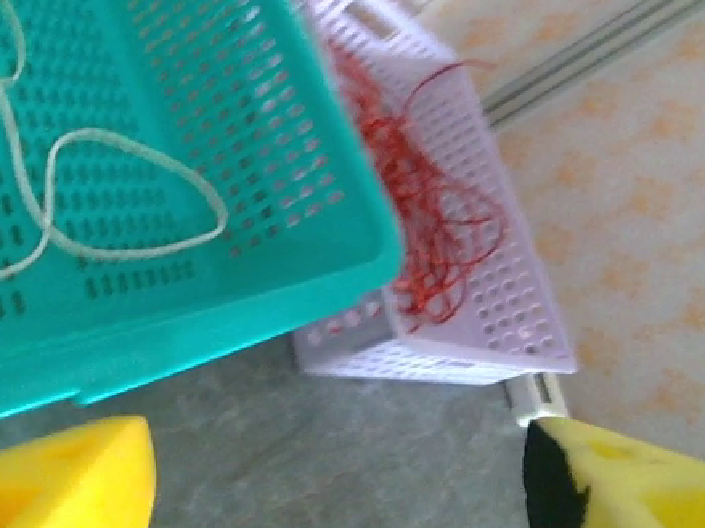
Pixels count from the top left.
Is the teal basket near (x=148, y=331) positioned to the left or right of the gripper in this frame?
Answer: left
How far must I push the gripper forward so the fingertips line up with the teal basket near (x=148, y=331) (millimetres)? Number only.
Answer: 82
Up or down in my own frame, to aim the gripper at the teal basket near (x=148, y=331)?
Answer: down
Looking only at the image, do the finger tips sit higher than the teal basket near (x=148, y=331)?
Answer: no
